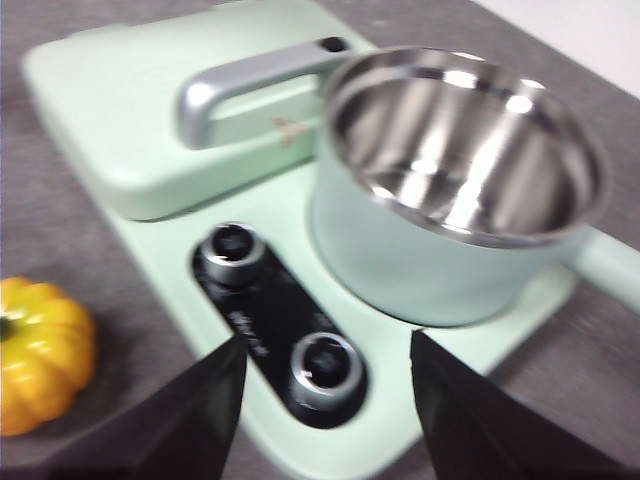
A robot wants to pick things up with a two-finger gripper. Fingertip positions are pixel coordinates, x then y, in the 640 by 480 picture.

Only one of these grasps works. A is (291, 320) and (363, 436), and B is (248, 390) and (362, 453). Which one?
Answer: A

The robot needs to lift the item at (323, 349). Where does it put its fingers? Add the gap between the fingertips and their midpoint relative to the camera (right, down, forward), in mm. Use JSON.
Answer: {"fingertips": [[272, 357], [374, 404]], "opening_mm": 57, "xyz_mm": [-3, 73, 231]}

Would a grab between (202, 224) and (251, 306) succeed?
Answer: Yes

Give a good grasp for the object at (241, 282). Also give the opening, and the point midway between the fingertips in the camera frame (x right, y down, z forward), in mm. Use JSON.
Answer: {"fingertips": [[204, 217], [256, 312]], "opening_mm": 75, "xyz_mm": [-58, 14, 266]}

